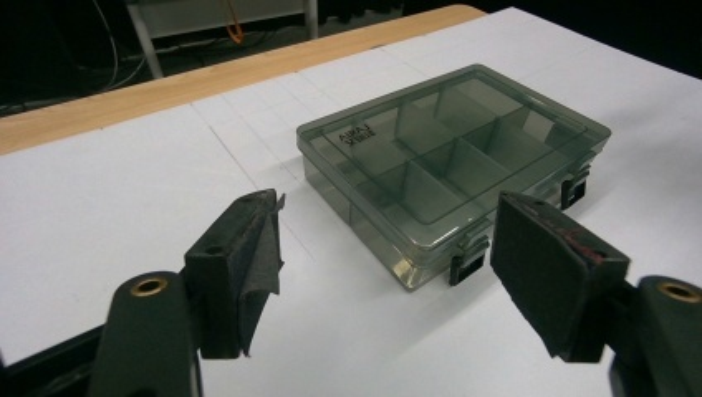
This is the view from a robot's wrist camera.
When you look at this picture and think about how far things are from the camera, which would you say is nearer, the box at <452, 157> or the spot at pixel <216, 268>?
the spot at pixel <216, 268>

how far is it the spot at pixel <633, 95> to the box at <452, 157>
around 28.8 cm

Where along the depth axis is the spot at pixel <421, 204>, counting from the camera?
around 21.5 cm

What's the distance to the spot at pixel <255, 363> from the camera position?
around 18.9 cm

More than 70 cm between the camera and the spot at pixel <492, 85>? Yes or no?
no

